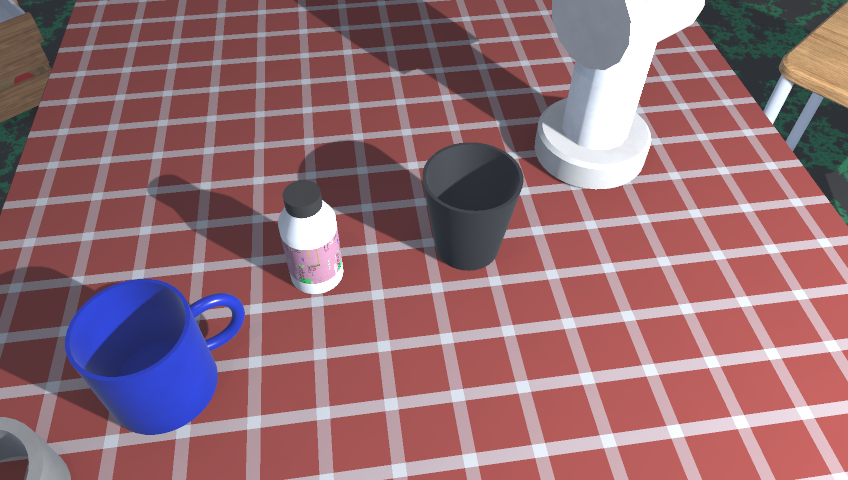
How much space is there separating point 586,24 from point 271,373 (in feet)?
1.287

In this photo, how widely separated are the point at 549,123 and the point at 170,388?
1.448 feet

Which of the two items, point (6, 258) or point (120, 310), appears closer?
point (120, 310)

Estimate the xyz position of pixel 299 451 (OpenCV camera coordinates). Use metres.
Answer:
(-0.094, 0.159, 0.501)

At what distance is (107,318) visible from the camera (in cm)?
50.6

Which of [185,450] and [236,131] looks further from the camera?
[236,131]

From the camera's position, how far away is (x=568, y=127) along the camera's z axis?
0.670 m

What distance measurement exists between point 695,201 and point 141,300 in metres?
0.521

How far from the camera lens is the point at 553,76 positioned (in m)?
0.801

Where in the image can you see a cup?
[470, 189]

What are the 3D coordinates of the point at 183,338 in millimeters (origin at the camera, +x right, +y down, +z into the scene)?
(-168, 69, 465)

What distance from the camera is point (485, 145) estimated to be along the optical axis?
58.5cm

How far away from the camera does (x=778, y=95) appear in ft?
4.340

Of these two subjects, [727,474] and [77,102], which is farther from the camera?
[77,102]

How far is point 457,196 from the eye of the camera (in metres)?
0.622

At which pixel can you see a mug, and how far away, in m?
(139, 340), 0.545 m

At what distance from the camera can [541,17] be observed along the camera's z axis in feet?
2.901

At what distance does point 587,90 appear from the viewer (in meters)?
0.623

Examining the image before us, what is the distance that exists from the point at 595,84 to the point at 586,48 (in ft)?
0.146
